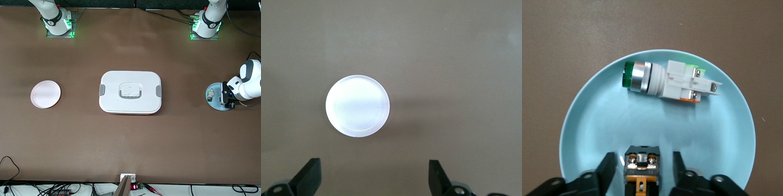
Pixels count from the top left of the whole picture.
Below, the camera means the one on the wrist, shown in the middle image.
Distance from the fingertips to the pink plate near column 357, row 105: 401 mm.
